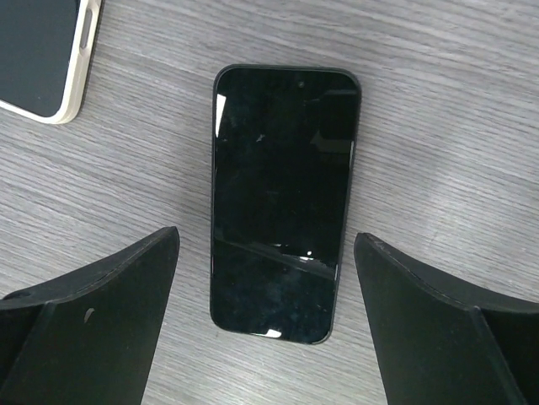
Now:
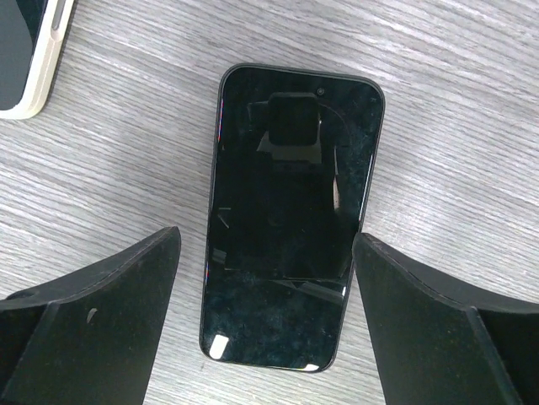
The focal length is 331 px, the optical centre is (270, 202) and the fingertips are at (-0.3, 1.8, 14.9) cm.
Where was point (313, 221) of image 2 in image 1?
[303, 203]
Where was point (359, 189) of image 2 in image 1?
[343, 172]
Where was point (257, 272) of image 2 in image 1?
[255, 250]
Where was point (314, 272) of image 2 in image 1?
[307, 250]
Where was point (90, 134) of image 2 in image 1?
[115, 133]
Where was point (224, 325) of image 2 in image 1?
[229, 298]
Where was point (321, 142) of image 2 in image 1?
[304, 130]
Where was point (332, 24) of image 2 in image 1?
[314, 20]
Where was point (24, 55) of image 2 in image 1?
[61, 70]
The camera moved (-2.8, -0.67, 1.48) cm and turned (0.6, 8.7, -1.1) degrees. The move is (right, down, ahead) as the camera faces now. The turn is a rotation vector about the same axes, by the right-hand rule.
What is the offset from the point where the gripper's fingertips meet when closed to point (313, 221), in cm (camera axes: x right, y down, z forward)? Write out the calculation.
Match in image 1: (303, 203)
Lens distortion: small
Without the rotation = (303, 203) rotated by (-0.6, -8.7, 1.1) degrees = (253, 207)
Disparity in x = 253 - 313 = -60 px
Pixels from centre = 253 - 270 = -17 px
Depth = (focal length * move right - pixels from centre * move ahead) / disparity = (331 * (-2.8) - (-17) * 1.48) / (-60) = (-926.8 - (-25.16)) / (-60) = -901.64 / (-60) = 15.0 cm
Right of the camera = (x - centre x) * depth / focal length = (313 - 270) * 15.0 / 331 = 1.9 cm
Down from the camera = (y - centre y) * depth / focal length = (221 - 202) * 15.0 / 331 = 0.9 cm
From the fingertips = (right, down, depth) - fingertips = (1.9, 0.9, 15.0) - (-0.3, 1.8, 14.9) = (2.2, -0.9, 0.1) cm
Between the fingers? maybe
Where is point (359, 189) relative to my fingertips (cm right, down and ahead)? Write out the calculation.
Match in image 1: (343, 172)
Lens distortion: small
Without the rotation = (343, 172) rotated by (-0.6, -8.7, 1.1) degrees = (292, 177)
Disparity in x = 292 - 359 = -67 px
Pixels from centre = 292 - 270 = 22 px
Depth = (focal length * move right - pixels from centre * move ahead) / disparity = (331 * (-2.8) - 22 * 1.48) / (-67) = (-926.8 - 32.56) / (-67) = -959.36 / (-67) = 14.3 cm
Right of the camera = (x - centre x) * depth / focal length = (359 - 270) * 14.3 / 331 = 3.8 cm
Down from the camera = (y - centre y) * depth / focal length = (189 - 202) * 14.3 / 331 = -0.6 cm
From the fingertips = (right, down, depth) - fingertips = (3.8, -0.6, 14.3) - (-0.3, 1.8, 14.9) = (4.1, -2.4, -0.6) cm
Between the fingers? no
